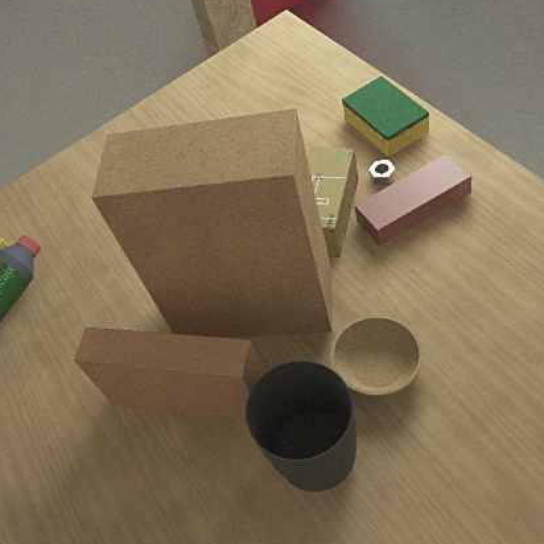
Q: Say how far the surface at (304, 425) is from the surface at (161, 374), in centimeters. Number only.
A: 14.8
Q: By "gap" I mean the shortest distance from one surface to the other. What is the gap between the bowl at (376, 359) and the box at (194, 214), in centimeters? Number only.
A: 1.7
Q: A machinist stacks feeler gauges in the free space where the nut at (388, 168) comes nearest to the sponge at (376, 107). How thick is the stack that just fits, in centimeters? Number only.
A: 1.8
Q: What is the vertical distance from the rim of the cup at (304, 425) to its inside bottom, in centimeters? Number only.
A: 9.2
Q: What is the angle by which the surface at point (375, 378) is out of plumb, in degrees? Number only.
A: 90
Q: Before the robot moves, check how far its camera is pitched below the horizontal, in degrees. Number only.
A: 53
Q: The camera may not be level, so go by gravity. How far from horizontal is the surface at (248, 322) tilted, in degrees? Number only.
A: 90
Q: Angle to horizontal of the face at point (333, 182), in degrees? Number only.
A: 0
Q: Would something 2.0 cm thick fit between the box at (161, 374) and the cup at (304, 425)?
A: nope
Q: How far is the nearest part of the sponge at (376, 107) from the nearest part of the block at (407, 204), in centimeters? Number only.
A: 5.9
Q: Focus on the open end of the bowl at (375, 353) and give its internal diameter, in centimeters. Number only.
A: 8.0
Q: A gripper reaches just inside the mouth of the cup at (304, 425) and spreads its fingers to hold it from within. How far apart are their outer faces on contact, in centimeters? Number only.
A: 8.8
